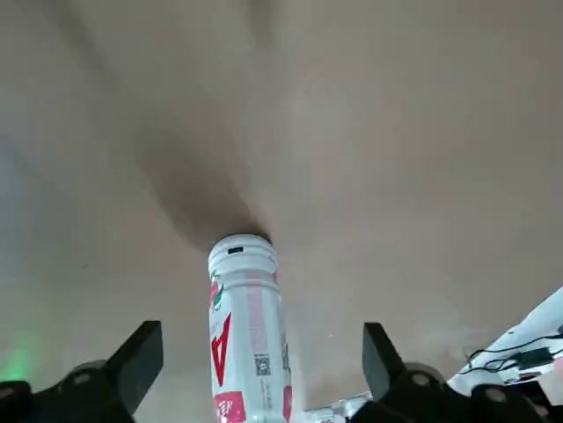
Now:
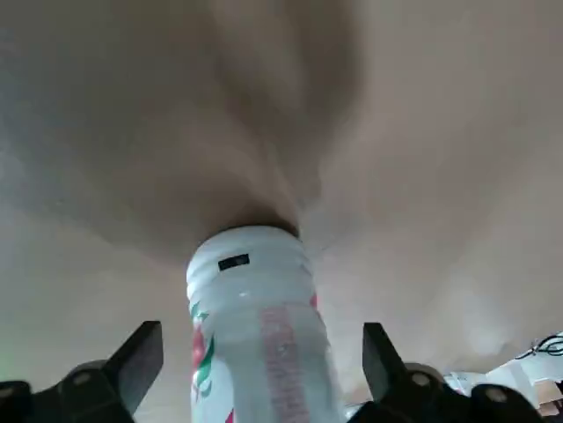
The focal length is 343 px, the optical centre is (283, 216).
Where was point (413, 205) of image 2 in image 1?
[333, 230]
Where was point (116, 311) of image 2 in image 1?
[161, 280]
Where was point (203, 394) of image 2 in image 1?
[216, 310]
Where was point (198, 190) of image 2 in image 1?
[221, 214]
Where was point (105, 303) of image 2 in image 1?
[157, 273]
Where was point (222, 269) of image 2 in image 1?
[229, 253]
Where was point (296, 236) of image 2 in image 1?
[270, 243]
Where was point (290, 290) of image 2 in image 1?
[261, 266]
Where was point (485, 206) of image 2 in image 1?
[376, 234]
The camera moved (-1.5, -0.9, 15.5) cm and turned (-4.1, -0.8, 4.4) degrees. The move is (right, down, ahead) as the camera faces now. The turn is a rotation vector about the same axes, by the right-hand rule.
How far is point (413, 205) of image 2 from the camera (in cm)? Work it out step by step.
Match in image 1: (333, 230)
Lens distortion: small
With the camera's turn undone = (333, 230) rotated by (4.1, 0.8, -4.4) degrees = (338, 201)
Parallax in x = 338 - 413 = -75 px
Pixels from centre = 338 - 283 = 55 px
Depth = (focal length × move right - pixels from centre × move ahead) / parallax = (343 × (-1.5) - 55 × 15.5) / (-75) = (-514.5 - 852.5) / (-75) = -1367 / (-75) = 18.2 cm
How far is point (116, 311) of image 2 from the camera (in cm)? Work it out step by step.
Match in image 1: (161, 280)
Lens distortion: small
With the camera's turn undone = (161, 280) rotated by (4.1, 0.8, -4.4) degrees = (172, 263)
Parallax in x = 172 - 116 = 56 px
Pixels from centre = 172 - 283 = -111 px
Depth = (focal length × move right - pixels from centre × move ahead) / parallax = (343 × (-1.5) - (-111) × 15.5) / 56 = (-514.5 - (-1720.5)) / 56 = 1206 / 56 = 21.5 cm
